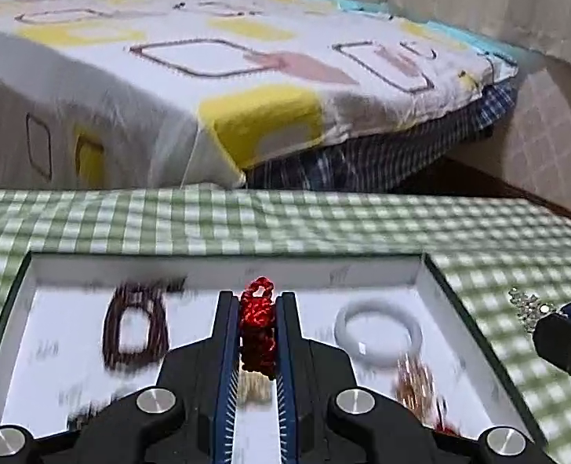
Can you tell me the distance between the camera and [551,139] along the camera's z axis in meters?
1.568

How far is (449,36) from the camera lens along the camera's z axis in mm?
1560

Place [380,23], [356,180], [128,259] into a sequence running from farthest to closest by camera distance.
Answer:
[380,23], [356,180], [128,259]

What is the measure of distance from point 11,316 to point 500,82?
61.73 inches

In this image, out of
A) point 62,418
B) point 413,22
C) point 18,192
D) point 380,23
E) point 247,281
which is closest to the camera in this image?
point 62,418

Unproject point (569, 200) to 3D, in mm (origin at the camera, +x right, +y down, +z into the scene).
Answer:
(1077, -96, 1608)

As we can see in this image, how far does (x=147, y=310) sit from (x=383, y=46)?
105.6 centimetres

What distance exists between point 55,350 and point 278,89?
1.567 feet

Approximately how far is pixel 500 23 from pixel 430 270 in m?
1.413

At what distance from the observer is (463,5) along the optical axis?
1510 millimetres

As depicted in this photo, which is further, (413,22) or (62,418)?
(413,22)

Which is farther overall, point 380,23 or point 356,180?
point 380,23

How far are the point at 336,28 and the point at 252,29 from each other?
13.80 inches

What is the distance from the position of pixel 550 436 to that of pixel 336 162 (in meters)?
0.540

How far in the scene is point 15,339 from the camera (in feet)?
0.937

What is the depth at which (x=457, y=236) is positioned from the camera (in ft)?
1.825

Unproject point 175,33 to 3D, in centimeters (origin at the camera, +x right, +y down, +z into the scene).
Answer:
(-21.8, -39.4, 89.0)

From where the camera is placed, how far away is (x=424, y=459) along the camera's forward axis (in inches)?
2.50

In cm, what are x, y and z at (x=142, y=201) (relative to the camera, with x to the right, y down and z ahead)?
(-14.7, -3.0, 48.4)

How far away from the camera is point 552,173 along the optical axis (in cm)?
161.6

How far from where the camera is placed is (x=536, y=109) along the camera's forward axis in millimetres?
1566

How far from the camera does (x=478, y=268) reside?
1.481ft

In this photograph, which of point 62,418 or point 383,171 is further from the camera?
point 383,171
